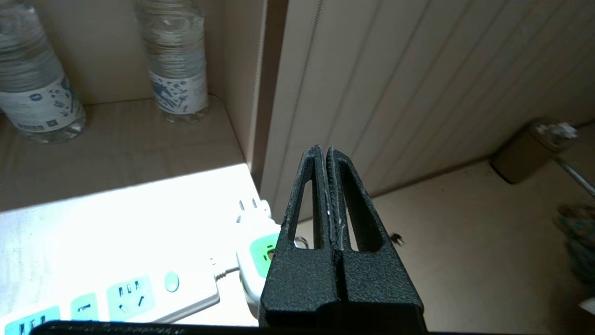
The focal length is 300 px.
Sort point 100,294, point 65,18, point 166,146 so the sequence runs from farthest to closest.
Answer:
point 166,146
point 65,18
point 100,294

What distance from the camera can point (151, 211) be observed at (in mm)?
358

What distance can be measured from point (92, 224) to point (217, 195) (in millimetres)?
144

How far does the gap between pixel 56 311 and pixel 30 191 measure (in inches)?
6.61

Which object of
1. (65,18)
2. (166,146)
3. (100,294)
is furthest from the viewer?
(166,146)

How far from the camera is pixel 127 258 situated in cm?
31.8

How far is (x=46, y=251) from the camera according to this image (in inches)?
12.12

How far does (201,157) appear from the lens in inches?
16.56

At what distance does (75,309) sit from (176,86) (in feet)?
0.853

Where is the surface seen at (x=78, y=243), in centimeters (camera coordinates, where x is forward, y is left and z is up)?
(31.9, 24.1, -8.5)

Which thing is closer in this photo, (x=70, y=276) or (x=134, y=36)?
(x=70, y=276)

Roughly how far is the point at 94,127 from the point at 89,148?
3.9 cm

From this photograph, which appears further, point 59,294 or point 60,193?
point 60,193

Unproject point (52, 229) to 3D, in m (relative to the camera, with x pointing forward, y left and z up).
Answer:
(0.322, 0.272, -0.071)

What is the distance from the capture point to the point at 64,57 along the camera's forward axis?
0.366 metres

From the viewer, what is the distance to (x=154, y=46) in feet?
1.087

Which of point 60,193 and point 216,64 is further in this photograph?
point 216,64

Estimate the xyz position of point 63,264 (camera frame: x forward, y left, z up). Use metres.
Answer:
(0.302, 0.245, -0.104)

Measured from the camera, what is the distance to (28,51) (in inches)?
11.18

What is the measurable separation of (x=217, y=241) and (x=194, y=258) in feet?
0.107

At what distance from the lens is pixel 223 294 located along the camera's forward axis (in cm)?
31.9

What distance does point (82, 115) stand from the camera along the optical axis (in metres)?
0.396

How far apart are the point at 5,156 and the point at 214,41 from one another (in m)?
0.298
